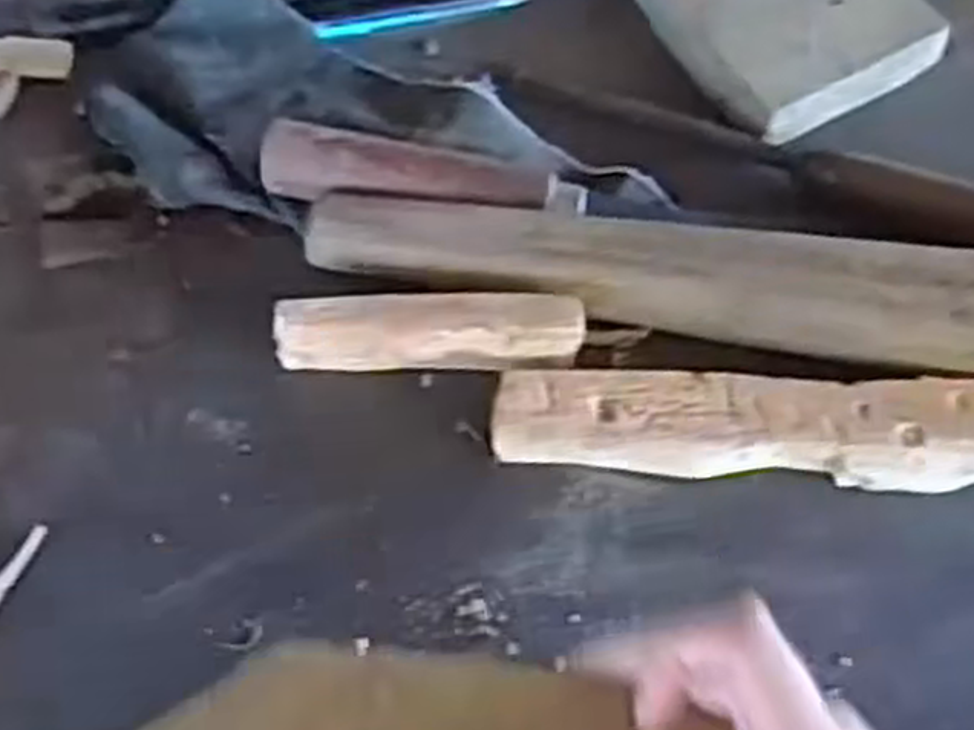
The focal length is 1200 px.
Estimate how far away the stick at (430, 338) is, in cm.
46.0
